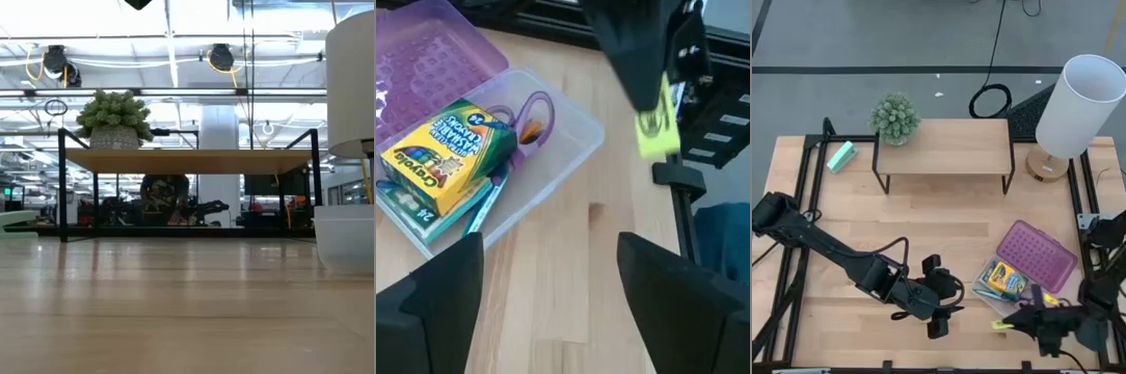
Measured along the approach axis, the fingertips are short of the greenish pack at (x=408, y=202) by 15.8 centimetres.
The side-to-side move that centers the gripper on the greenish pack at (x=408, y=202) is 10.3 centimetres to the left.
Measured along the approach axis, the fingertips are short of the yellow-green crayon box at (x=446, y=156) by 18.2 centimetres.
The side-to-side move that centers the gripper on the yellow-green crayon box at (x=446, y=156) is 7.5 centimetres to the left.
